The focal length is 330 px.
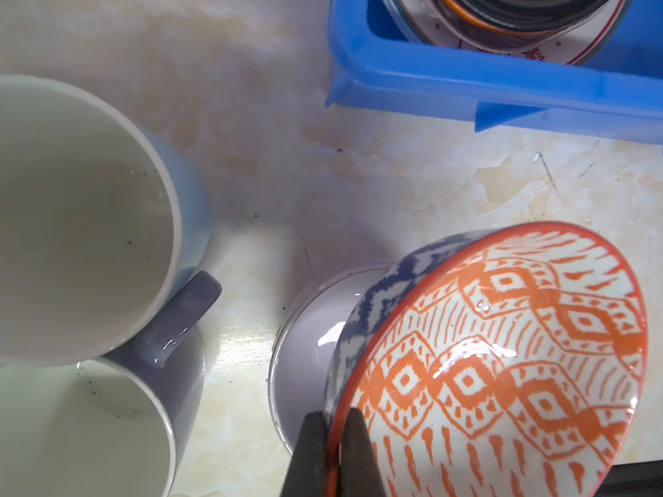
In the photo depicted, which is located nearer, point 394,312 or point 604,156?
point 394,312

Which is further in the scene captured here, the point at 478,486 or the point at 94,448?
the point at 94,448

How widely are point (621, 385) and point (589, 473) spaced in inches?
1.40

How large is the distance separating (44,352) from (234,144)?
0.138 meters

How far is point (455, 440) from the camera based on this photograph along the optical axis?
143mm

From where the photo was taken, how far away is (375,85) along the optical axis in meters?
0.128

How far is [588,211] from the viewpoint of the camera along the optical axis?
25.2 cm

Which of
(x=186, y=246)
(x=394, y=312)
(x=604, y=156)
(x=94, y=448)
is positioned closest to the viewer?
(x=394, y=312)

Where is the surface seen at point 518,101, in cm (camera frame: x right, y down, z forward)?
(7.8, -5.7, 13.9)

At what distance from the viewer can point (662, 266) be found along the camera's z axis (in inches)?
10.63

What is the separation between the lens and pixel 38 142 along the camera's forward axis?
0.399 ft

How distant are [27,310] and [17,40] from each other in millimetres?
157

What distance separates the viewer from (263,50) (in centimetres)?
20.0

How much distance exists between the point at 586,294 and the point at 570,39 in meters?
0.168

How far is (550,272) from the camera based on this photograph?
12.8cm

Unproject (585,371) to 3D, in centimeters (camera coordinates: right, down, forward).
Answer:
(10.4, 4.7, 13.7)

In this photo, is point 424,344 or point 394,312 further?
point 424,344

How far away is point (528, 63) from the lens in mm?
128

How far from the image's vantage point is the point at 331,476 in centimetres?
7.5

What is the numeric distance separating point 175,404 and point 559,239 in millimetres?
157

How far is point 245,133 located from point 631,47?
0.278m

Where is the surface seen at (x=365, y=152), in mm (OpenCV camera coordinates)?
(22, -59, 218)

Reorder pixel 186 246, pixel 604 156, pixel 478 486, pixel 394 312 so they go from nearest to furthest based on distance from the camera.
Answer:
pixel 394 312, pixel 186 246, pixel 478 486, pixel 604 156
